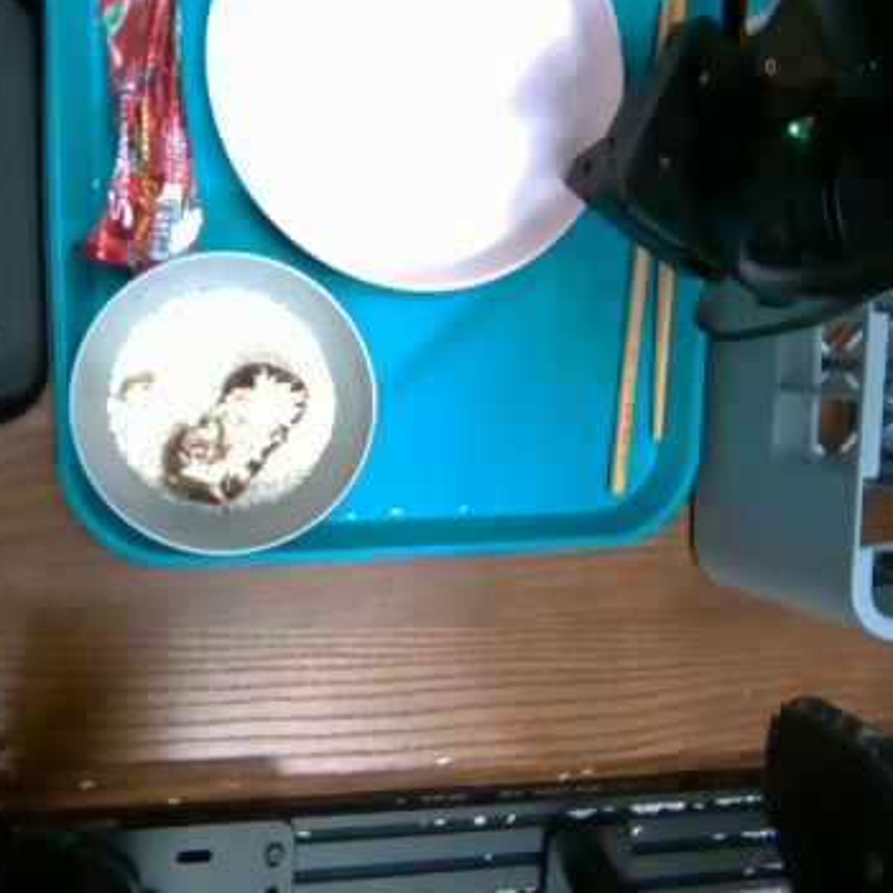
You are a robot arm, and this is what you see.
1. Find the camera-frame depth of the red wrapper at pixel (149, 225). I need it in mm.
318
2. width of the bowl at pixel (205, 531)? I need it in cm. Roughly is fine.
12
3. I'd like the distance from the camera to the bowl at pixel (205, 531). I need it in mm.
341
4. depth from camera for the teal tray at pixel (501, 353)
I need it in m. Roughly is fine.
0.40
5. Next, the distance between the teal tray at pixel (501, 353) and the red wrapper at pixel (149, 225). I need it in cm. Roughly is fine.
17
